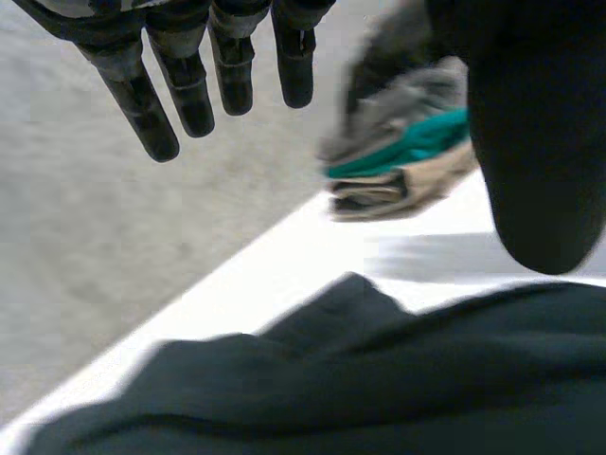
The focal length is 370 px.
Guess how far the spot at (308, 108) is from the lens. Reply in plain English.
The distance between the lens and the spot at (308, 108) is 0.936m.
Could you estimate how far the spot at (307, 179) is from the camera? Reply in plain English.
The estimated depth of the spot at (307, 179) from the camera is 0.927m.
What is the distance between the spot at (307, 179) and the spot at (351, 177), measured point to point? Reply in plain English.
The straight-line distance between the spot at (307, 179) and the spot at (351, 177) is 0.341m.
what is distance of the spot at (351, 177) to the camera
Reply in plain English.
From the lens, the spot at (351, 177) is about 0.595m away.
Work out how far the spot at (95, 178) is from the camera's viewpoint. Reply in plain English.
Relative to the camera, the spot at (95, 178) sits at a depth of 0.643m.
Could you work out the distance between the spot at (308, 108) and the spot at (405, 179)? Reply in plain English.
The actual distance between the spot at (308, 108) and the spot at (405, 179) is close to 0.512m.
Find how much deeper the spot at (313, 240) is than the spot at (405, 179) in this image. Reply in plain English.
The spot at (313, 240) is more remote from the camera than the spot at (405, 179) by 0.123m.
does the camera sit more than 0.9m from the spot at (116, 386)
no
